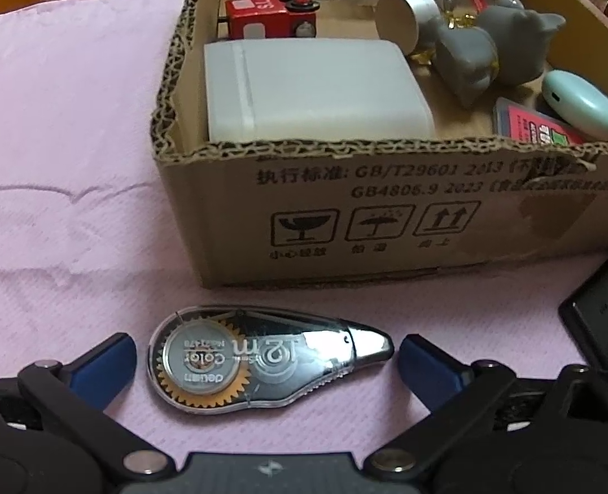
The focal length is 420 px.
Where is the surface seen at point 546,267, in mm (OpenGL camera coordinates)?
(118, -10, -180)

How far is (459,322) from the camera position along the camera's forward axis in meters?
0.163

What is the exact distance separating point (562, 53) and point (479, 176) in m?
0.219

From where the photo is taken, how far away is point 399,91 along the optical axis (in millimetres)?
150

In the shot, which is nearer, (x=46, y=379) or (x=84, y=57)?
(x=46, y=379)

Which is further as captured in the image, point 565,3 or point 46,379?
point 565,3

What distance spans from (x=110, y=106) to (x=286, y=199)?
156mm

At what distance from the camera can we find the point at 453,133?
0.657 ft

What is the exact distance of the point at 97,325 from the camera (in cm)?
14.9

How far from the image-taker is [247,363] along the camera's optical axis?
5.44 inches

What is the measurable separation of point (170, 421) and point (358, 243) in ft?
0.297

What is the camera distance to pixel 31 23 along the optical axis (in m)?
0.264

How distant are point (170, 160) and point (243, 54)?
0.076 metres

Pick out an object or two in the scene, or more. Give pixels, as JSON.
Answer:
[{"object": "clear teardrop correction-tape dispenser", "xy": [263, 362]}]

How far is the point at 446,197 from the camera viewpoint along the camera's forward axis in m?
0.123

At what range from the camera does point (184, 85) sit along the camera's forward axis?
11.8cm

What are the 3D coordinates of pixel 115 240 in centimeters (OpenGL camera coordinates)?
(-8.1, 0.2, -16.8)

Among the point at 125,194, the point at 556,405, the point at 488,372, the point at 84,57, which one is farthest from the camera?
the point at 84,57
